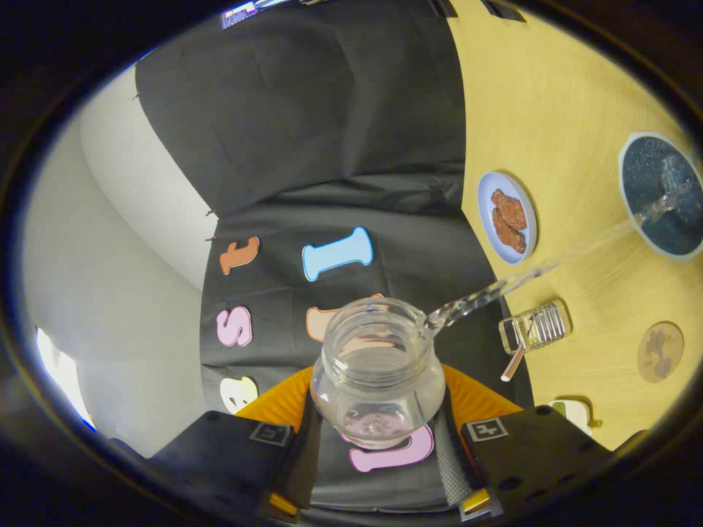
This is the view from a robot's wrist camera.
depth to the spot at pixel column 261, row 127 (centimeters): 106.9
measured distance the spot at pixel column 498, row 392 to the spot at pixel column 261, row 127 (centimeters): 169.7
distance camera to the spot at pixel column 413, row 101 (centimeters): 74.4
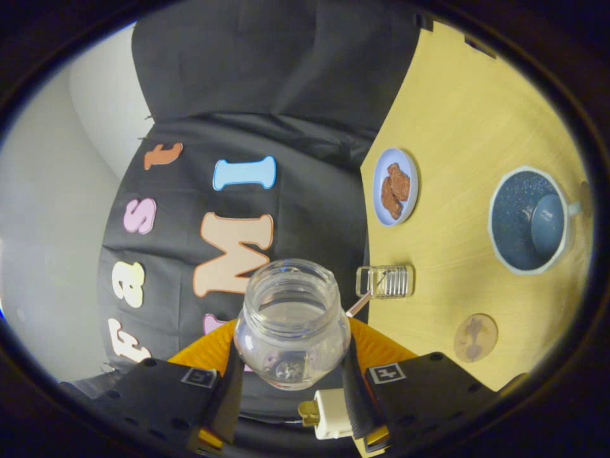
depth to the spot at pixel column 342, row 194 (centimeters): 82.2
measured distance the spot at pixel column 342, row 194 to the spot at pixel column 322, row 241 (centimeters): 23.2
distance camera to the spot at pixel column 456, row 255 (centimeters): 27.8
